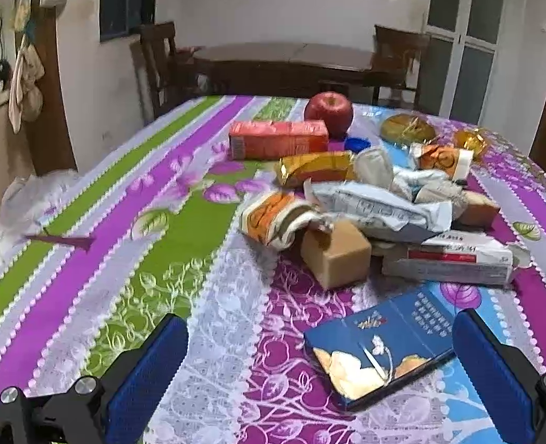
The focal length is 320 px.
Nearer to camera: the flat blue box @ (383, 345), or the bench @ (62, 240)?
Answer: the flat blue box
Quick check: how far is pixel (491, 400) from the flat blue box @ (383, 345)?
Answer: 11.3 cm
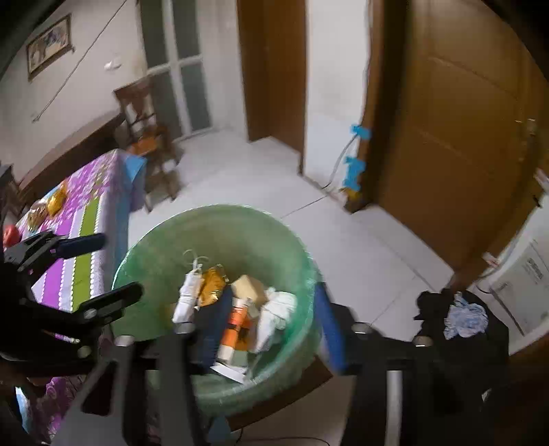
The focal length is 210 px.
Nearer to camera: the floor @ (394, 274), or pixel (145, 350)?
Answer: pixel (145, 350)
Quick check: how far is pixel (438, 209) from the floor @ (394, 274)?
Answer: 48.3 cm
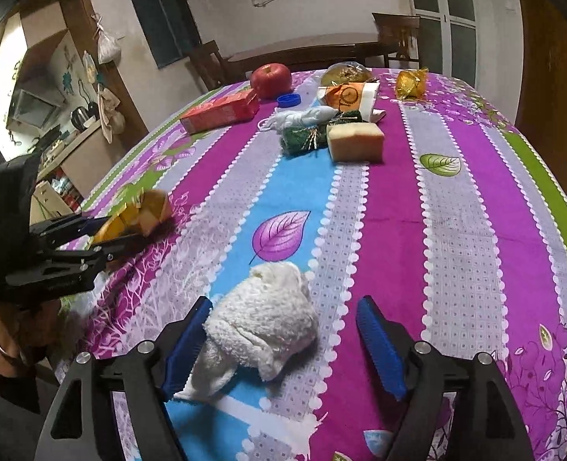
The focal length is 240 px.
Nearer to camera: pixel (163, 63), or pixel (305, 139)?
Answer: pixel (305, 139)
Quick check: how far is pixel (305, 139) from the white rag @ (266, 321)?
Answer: 19.3 cm
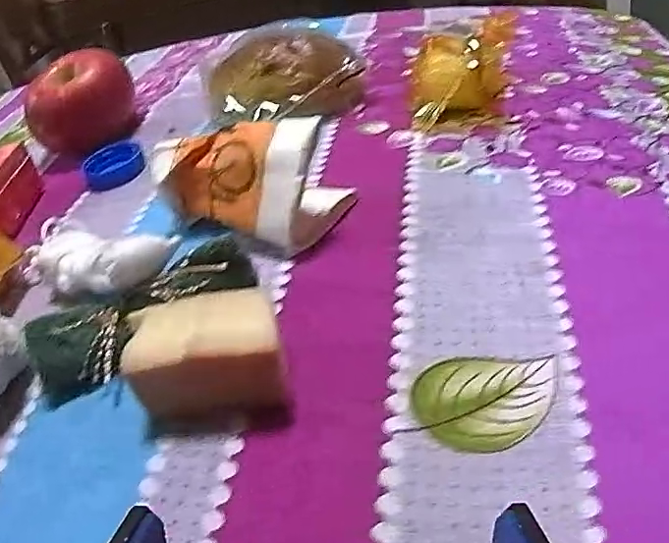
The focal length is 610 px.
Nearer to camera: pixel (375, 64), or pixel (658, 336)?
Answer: pixel (658, 336)
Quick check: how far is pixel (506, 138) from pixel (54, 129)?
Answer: 28.4 cm
